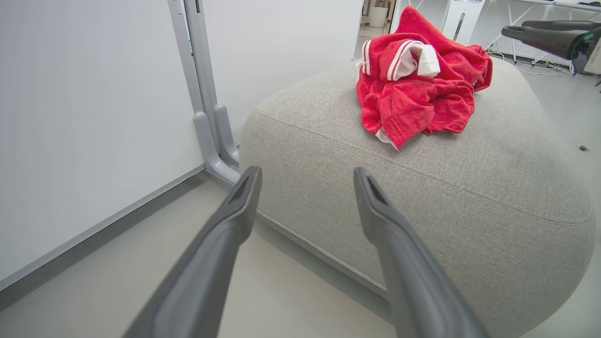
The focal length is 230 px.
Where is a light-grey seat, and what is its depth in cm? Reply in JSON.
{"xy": [482, 186], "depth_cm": 26.7}
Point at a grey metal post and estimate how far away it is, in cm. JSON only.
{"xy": [213, 108], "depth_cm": 64.2}
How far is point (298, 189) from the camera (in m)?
0.383
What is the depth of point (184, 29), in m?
0.504
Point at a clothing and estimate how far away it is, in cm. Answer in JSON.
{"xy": [422, 72], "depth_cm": 28.5}
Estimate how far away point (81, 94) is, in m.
0.393
